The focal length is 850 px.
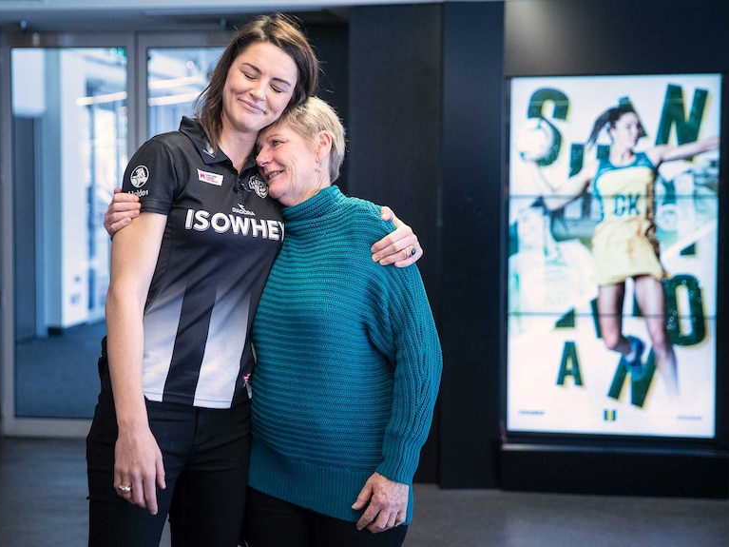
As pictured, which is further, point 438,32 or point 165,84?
point 165,84

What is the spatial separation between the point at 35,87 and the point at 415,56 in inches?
103

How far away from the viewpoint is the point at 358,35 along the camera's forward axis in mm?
4375

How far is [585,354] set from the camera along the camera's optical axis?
14.4 feet

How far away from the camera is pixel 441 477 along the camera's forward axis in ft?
14.4

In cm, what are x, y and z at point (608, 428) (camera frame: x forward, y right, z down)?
(438, 125, 80)

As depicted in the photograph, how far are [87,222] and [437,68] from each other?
2704 millimetres

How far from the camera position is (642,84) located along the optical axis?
4293 mm

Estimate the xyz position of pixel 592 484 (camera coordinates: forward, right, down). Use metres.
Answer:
(4.30, 1.15, 1.07)

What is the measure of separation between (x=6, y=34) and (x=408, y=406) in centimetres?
452

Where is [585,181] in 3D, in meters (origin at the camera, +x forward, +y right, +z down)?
(4.34, 1.13, -0.47)

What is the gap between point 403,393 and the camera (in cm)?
174

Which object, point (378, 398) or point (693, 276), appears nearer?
point (378, 398)

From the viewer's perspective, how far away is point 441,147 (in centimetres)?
432

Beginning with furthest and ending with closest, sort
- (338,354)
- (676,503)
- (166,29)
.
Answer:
(166,29), (676,503), (338,354)

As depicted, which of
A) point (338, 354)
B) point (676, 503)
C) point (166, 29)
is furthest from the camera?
point (166, 29)

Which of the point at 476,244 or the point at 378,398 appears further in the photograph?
the point at 476,244

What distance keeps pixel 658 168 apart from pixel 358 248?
2990mm

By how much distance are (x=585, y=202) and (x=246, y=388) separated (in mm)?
2908

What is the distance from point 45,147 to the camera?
216 inches

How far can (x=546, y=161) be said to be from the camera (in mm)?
4356

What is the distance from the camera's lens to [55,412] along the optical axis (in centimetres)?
545

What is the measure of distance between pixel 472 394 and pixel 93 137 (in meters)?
2.98
